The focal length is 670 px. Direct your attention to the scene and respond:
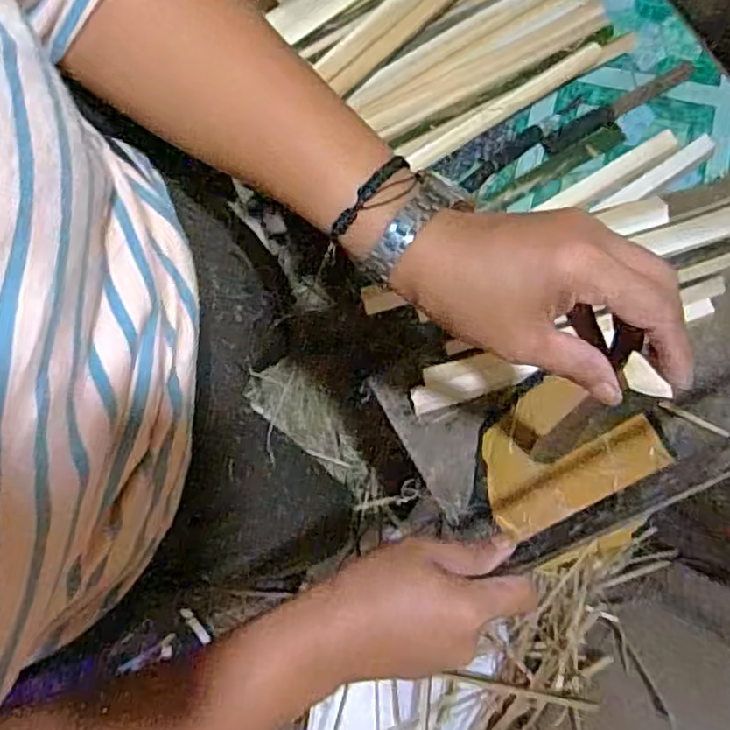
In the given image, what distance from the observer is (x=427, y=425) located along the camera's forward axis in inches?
23.61

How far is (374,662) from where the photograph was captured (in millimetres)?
360

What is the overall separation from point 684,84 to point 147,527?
0.65m

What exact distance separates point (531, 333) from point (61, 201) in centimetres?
19.5

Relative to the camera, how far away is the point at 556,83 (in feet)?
2.06

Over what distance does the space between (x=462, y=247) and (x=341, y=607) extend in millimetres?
194

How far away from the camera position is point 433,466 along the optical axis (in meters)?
0.59

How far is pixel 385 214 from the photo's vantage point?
29.8 centimetres

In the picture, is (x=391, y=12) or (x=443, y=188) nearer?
(x=443, y=188)

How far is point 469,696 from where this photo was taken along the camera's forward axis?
2.702 ft

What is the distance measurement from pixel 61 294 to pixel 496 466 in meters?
0.42

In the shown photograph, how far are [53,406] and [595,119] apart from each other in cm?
58.7

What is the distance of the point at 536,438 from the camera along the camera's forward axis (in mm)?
595

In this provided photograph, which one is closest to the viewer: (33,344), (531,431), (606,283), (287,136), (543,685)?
(33,344)

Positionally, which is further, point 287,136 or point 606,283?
point 287,136

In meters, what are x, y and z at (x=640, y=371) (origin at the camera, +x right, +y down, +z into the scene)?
(0.126, 0.003, 0.306)

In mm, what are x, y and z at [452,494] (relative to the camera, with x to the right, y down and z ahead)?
(77, 112, 594)

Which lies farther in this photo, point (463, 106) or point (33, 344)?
point (463, 106)

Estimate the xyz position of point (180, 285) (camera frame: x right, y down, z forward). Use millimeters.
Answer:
(-91, -40, 329)

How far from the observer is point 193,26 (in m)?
0.29

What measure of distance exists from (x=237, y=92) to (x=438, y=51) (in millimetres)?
378

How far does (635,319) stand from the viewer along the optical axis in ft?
0.91

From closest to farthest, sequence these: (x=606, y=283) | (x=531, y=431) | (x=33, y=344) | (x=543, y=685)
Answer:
(x=33, y=344) → (x=606, y=283) → (x=531, y=431) → (x=543, y=685)
